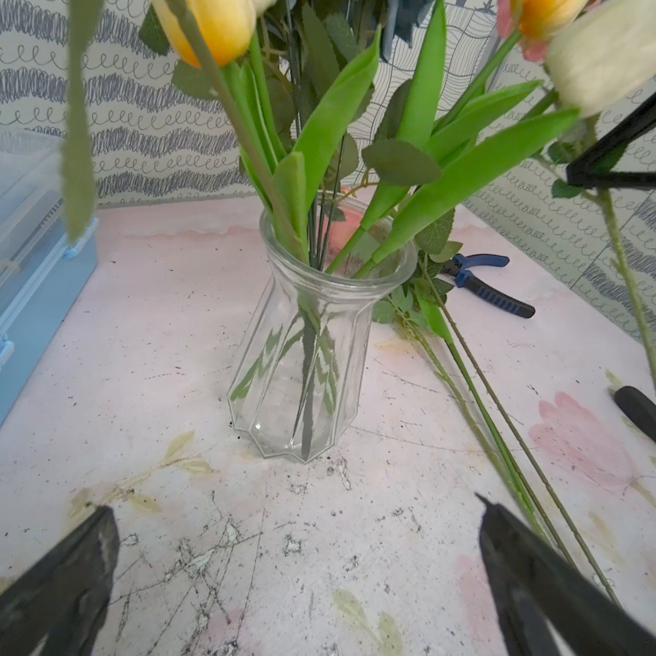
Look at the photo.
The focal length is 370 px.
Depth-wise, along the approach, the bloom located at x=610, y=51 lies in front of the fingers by 100 mm.
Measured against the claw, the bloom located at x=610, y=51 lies right.
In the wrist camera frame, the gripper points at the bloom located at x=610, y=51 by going up.
